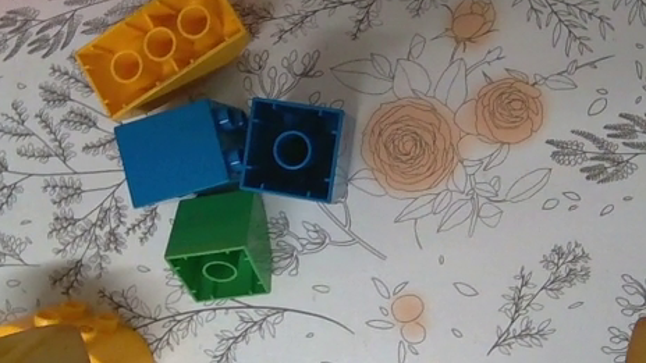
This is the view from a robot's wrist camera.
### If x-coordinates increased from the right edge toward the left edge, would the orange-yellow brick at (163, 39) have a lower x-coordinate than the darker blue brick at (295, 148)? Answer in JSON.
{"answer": "no"}

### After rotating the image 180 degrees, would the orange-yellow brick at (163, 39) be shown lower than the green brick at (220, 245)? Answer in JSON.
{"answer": "yes"}

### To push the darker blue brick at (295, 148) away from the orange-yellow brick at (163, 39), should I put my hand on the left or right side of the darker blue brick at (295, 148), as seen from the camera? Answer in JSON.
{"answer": "left"}

